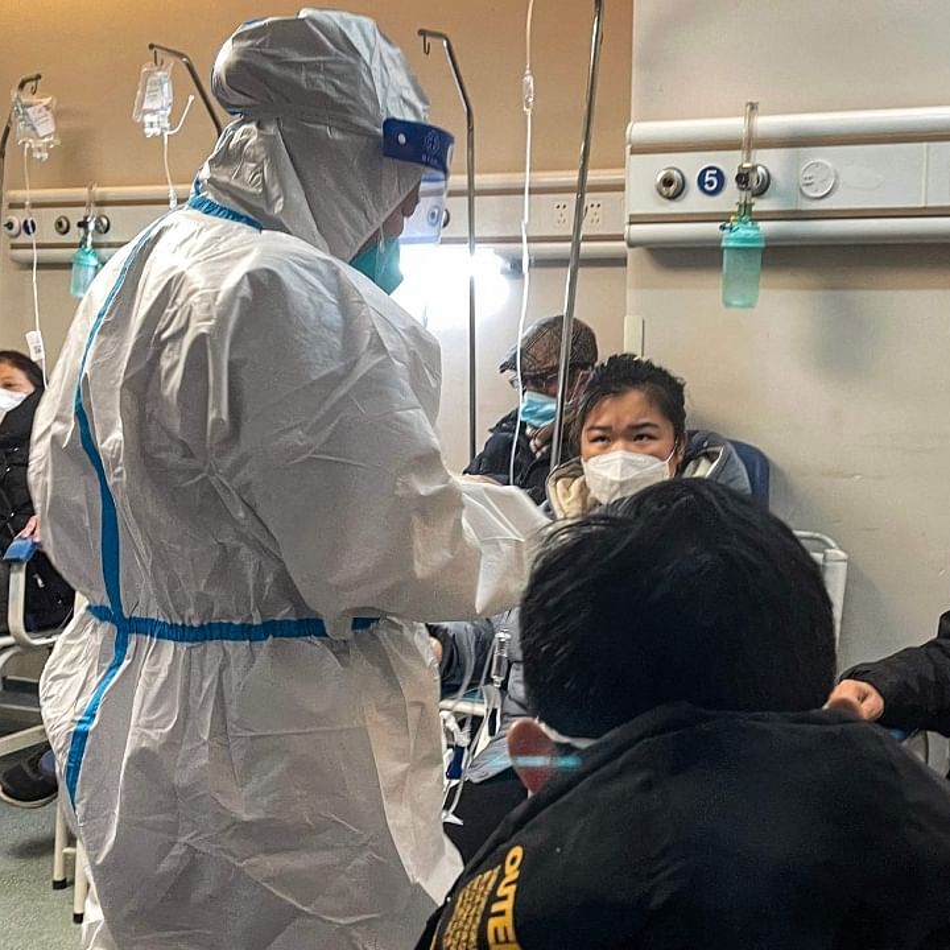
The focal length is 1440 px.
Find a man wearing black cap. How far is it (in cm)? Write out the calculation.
Location: (536, 407)
Edge pixels: (506, 484), (564, 318)
Apparent span = sqrt((564 - 506)^2 + (484 - 318)^2) = 176 px
Actual span ≈ 33.6 cm
Depth = focal length * actual span / apparent span = 1440 * 33.6 / 176 = 274.9 cm
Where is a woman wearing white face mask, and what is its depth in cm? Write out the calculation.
Location: (581, 486)
Edge pixels: (446, 827), (665, 371)
Apparent span = sqrt((665 - 446)^2 + (827 - 371)^2) = 506 px
Actual span ≈ 83.2 cm
Depth = focal length * actual span / apparent span = 1440 * 83.2 / 506 = 236.8 cm
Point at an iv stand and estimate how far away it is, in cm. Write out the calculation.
Location: (470, 242)
Edge pixels: (442, 32), (476, 451)
Apparent span = sqrt((476 - 442)^2 + (451 - 32)^2) = 420 px
Actual span ≈ 77.7 cm
Depth = focal length * actual span / apparent span = 1440 * 77.7 / 420 = 266.4 cm
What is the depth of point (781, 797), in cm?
117.2
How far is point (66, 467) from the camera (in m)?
1.603
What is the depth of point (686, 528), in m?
1.222
